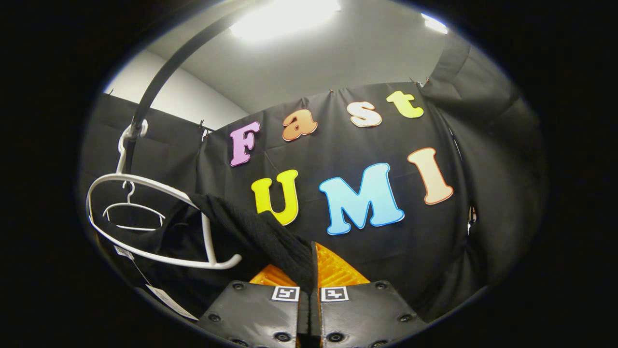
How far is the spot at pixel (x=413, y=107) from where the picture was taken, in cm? Approx. 67 centimeters.
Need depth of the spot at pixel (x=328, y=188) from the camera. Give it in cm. Approx. 68 centimeters.
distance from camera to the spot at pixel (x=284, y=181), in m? Approx. 0.77 meters.
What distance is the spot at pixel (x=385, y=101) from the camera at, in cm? Approx. 75 centimeters.
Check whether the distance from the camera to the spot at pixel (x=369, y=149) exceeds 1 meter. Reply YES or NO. NO.
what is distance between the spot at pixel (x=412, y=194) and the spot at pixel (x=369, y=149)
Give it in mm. Approx. 305 millimeters.
